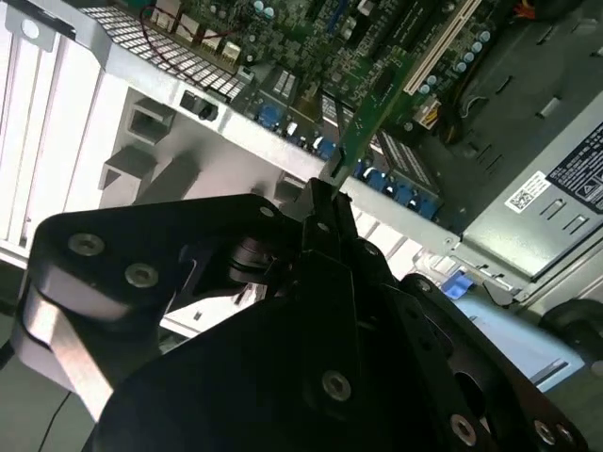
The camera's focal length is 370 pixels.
I want to know how far the stick at 377,104 is from the camera.
A. 615 mm B. 316 mm C. 163 mm
Answer:
C
I want to know how far the surface at 330,201 is from the camera.
A. 149 mm B. 297 mm C. 591 mm
Answer:
A
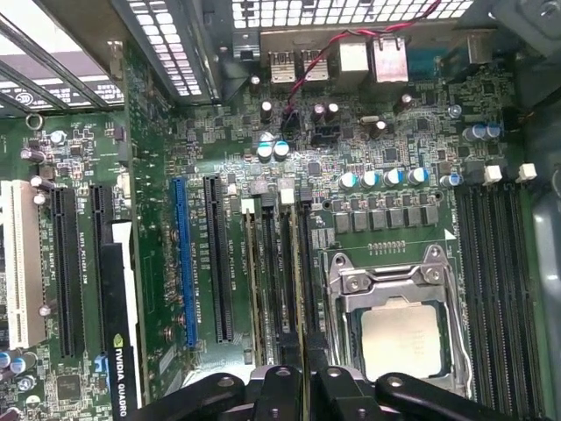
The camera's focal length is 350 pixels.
I want to know how far the green board at 385,141 is from the camera.
A. 323 mm B. 127 mm C. 203 mm D. 516 mm
Answer:
C
I want to know how far the surface at 287,59 is from the camera.
A. 108 mm B. 184 mm
Answer:
B
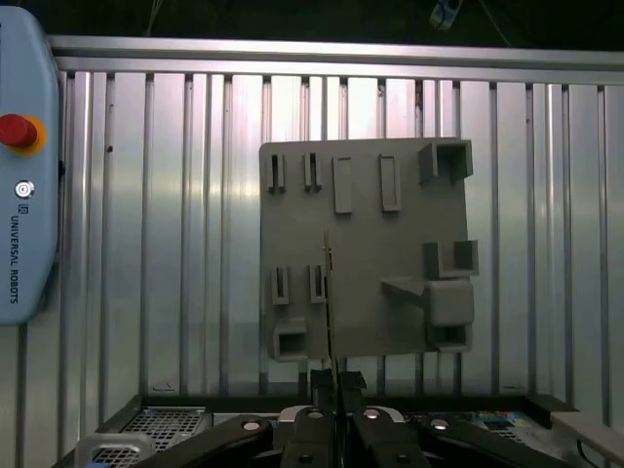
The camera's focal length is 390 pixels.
I want to know how far the teach pendant at 25,196 is from the camera.
A. 488 mm B. 348 mm
Answer:
B
I want to know how far the red button at 17,130 is from the camera.
A. 519 mm B. 333 mm C. 213 mm
Answer:
B
